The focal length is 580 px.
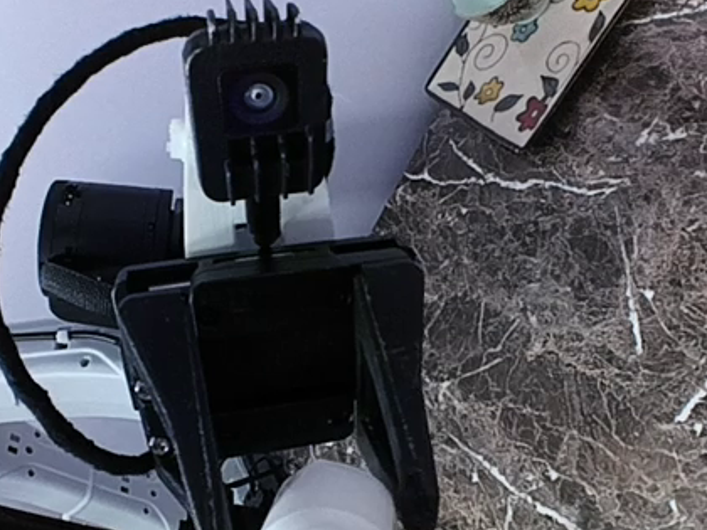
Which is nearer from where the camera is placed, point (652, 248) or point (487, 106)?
point (652, 248)

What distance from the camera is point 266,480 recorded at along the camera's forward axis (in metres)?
0.616

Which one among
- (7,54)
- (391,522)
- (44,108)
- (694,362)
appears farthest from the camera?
(7,54)

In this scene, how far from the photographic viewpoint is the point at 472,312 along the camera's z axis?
49.1cm

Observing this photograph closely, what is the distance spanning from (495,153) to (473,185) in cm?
3.8

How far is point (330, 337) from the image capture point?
18.8cm

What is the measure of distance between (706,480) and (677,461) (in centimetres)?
2.3

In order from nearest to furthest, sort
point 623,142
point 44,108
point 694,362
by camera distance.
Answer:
point 44,108 → point 694,362 → point 623,142

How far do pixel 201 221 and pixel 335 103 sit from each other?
492 mm

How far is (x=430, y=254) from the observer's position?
0.567 meters

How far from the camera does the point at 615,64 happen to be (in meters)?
0.449

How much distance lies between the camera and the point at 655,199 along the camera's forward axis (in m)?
0.379

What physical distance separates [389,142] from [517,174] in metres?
0.224

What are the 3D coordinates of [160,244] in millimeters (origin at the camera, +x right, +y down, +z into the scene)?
(-82, -9, 238)

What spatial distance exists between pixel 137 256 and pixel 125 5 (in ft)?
1.350

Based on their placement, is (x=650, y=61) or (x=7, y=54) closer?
(x=650, y=61)

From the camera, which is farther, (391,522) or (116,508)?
(116,508)

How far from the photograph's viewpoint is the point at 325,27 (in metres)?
0.611

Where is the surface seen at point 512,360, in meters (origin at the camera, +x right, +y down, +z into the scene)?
(0.125, 0.073, 0.435)

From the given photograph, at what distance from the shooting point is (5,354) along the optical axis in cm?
12.7

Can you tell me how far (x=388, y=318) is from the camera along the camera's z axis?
0.157 m

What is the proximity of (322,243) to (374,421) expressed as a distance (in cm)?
6.9

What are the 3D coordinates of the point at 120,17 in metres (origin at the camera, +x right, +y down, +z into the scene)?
(-0.233, -0.258, 0.522)
